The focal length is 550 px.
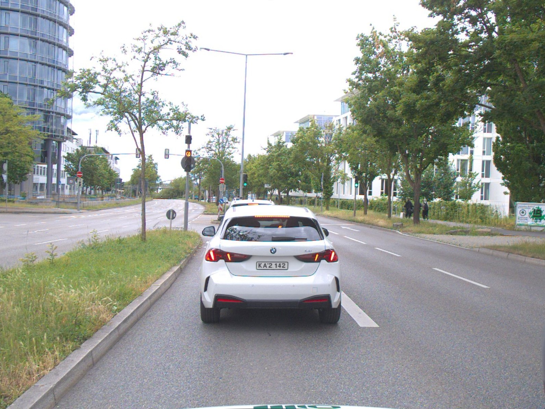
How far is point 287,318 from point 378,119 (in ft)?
94.6

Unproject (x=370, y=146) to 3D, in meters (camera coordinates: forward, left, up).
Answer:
(39.89, -7.06, 4.04)

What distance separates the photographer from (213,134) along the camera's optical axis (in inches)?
3083

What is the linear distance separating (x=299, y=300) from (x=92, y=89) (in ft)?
37.3

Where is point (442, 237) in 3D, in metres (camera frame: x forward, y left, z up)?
(24.65, -7.62, -1.40)

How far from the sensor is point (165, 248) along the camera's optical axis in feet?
47.2

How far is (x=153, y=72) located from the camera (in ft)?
51.5

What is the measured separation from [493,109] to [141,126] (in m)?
11.8

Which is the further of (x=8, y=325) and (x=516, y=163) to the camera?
(x=516, y=163)

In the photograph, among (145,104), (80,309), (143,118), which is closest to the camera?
(80,309)

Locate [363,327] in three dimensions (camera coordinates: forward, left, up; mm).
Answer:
(6852, -1132, -1453)

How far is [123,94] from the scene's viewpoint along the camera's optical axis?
47.7 feet

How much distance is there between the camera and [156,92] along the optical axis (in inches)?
612

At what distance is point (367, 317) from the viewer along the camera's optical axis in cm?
750

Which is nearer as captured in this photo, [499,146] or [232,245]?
[232,245]

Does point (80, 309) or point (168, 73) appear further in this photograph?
point (168, 73)

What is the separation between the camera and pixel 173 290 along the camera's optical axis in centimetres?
960

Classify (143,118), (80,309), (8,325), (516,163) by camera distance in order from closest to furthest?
(8,325) → (80,309) → (143,118) → (516,163)

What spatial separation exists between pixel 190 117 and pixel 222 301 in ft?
33.2

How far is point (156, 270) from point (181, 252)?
11.5ft

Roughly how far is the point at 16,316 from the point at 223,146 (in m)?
71.4

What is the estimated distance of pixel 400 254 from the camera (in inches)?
666

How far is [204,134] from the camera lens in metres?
78.6
